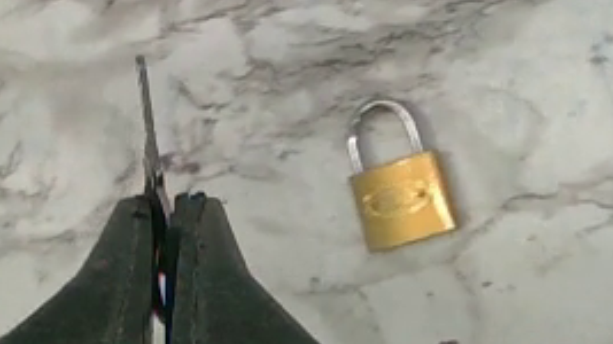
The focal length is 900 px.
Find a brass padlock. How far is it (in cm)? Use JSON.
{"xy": [405, 207], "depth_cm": 34.1}
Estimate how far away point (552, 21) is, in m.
0.326
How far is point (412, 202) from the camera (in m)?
0.340
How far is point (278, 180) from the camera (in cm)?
38.6
